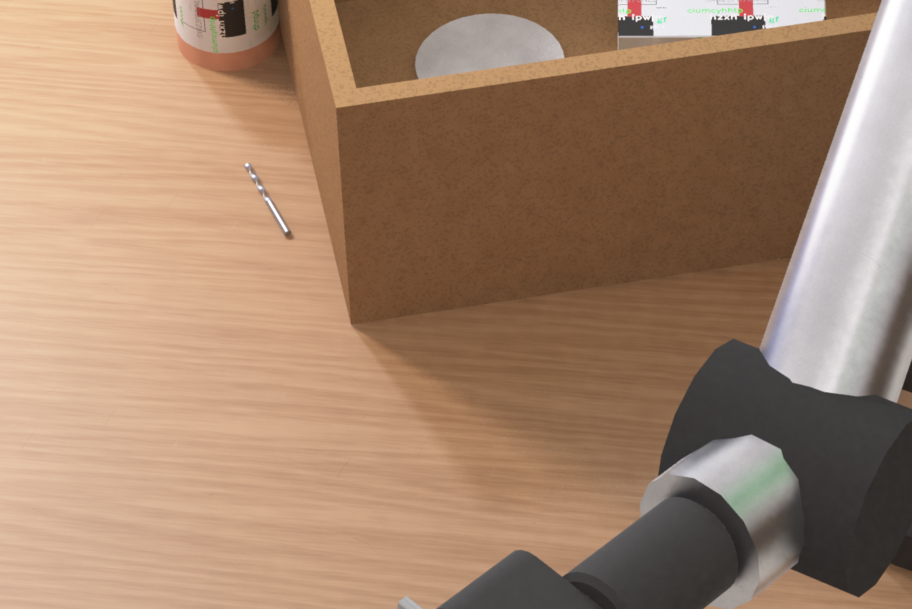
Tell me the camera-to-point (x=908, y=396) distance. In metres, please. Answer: ~2.05 m
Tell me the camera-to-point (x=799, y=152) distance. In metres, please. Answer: ~2.22 m
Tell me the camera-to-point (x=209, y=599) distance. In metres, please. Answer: ~2.10 m
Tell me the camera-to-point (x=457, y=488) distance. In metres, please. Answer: ~2.15 m
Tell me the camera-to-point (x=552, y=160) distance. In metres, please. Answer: ~2.19 m
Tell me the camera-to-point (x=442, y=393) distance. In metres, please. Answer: ~2.21 m
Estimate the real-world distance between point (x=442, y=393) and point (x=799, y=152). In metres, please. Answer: ~0.25 m
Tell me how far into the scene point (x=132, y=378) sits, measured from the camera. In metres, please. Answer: ~2.22 m
